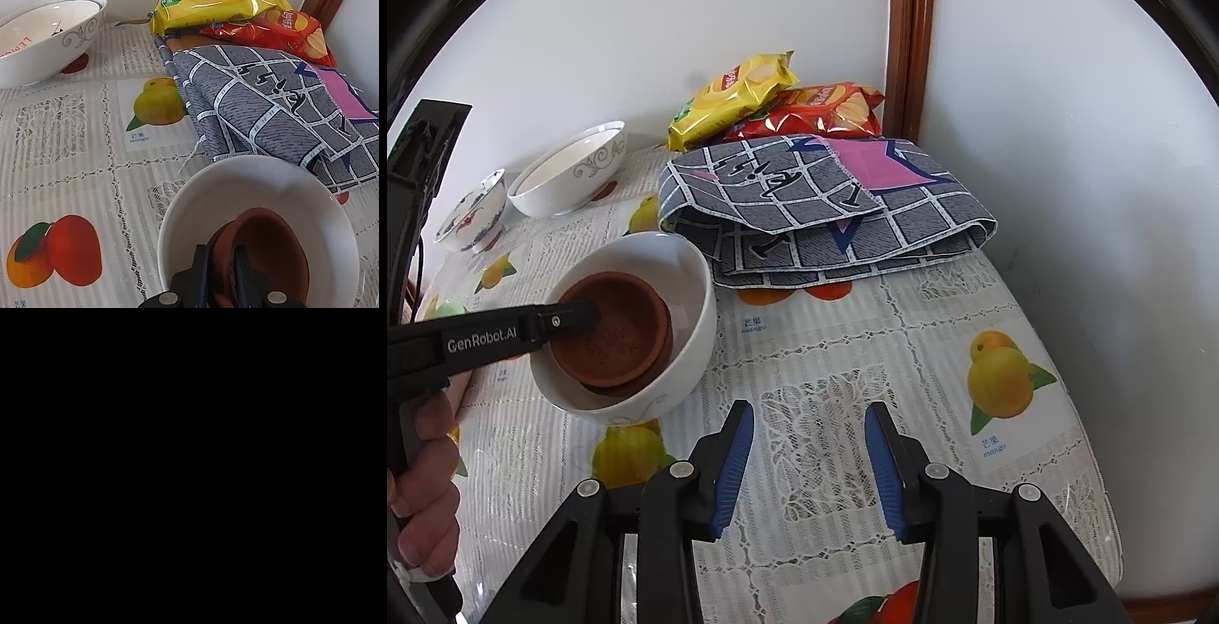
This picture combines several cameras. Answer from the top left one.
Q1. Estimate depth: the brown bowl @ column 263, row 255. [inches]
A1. 4.7 inches

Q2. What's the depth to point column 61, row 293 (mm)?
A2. 127 millimetres

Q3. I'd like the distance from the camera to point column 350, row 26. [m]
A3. 0.377 metres

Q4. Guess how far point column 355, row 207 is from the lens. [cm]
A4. 20.4 centimetres

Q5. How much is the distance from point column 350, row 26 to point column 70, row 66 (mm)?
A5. 525 millimetres

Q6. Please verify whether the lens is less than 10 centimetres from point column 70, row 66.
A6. No

